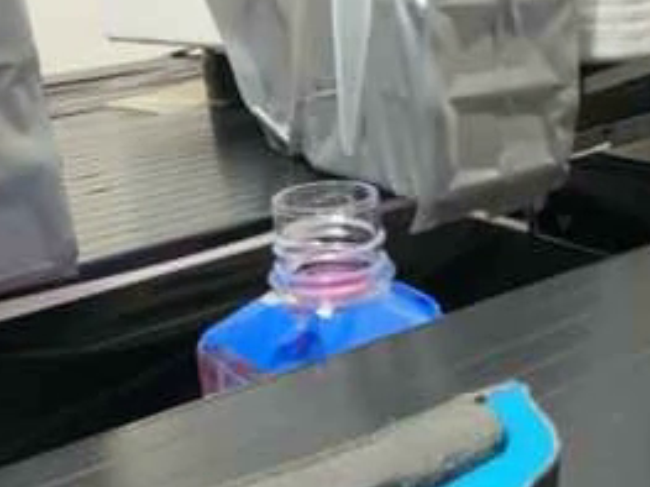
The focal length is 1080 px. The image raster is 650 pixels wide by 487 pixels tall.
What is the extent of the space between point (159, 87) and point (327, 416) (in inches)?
21.75

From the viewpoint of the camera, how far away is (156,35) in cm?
67.6

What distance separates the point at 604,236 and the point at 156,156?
39.3cm

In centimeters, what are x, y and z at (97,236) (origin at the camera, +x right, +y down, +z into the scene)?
(-8.9, -0.3, 43.2)

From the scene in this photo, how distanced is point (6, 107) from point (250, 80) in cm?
19.4

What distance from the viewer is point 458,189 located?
1.437 feet

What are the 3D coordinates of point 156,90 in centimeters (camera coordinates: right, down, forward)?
(-11.8, -10.8, 77.6)

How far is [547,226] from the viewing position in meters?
0.857

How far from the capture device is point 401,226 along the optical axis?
45.7cm

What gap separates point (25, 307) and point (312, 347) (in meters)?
0.128

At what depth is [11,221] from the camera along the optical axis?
0.375 m

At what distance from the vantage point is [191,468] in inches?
9.95

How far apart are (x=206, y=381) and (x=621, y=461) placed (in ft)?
0.544

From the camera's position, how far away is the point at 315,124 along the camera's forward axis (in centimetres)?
48.5

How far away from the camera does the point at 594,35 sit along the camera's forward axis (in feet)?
1.555

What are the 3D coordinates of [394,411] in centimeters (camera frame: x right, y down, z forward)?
(1.7, 4.2, 26.9)

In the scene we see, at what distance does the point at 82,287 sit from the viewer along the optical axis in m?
0.403

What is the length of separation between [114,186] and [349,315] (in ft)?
0.710
